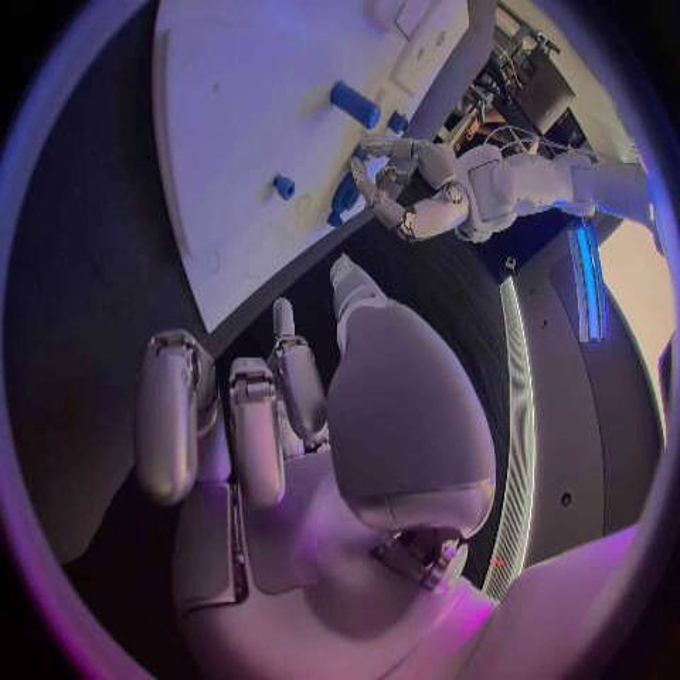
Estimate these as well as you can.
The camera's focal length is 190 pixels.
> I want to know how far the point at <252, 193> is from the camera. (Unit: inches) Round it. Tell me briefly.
Its depth is about 5 inches.
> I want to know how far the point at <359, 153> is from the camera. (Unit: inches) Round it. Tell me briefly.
Its depth is about 8 inches.
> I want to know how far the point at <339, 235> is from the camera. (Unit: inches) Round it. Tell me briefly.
Its depth is about 16 inches.
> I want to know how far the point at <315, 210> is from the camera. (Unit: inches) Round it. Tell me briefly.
Its depth is about 9 inches.
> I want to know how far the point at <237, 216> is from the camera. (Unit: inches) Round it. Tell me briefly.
Its depth is about 5 inches.
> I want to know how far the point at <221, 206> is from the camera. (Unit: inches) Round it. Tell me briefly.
Its depth is about 4 inches.
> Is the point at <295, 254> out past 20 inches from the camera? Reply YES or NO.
NO
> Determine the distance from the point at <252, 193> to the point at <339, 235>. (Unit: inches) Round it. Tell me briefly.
About 13 inches.
